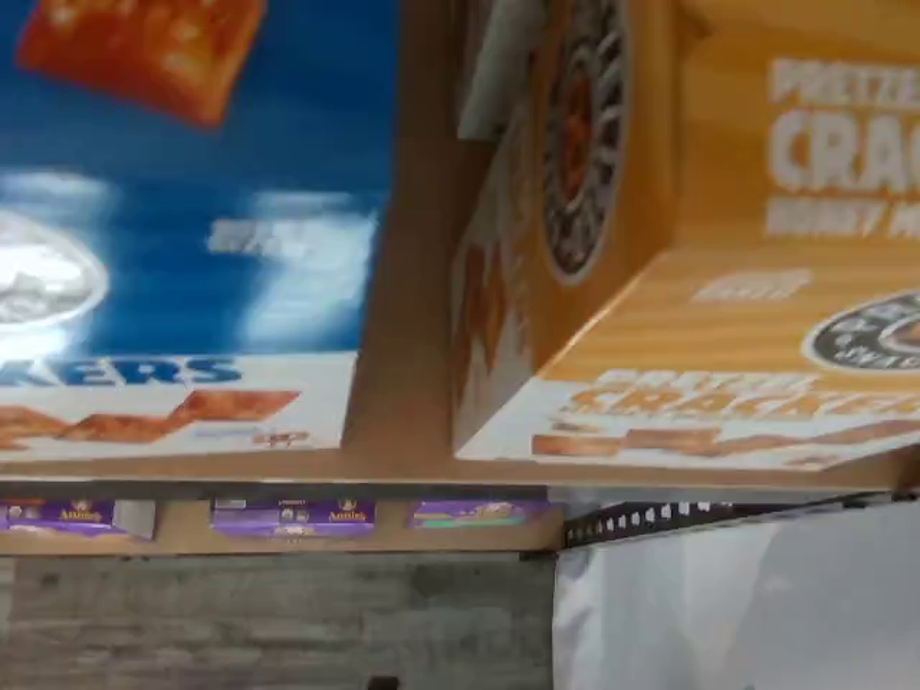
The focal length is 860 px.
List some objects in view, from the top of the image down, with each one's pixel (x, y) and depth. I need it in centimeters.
- blue cracker box: [194, 193], 11.1 cm
- orange pretzel cracker box: [692, 239], 11.9 cm
- purple snack box: [429, 513], 83.6 cm
- purple snack box: [232, 518], 73.4 cm
- purple snack box: [84, 518], 71.7 cm

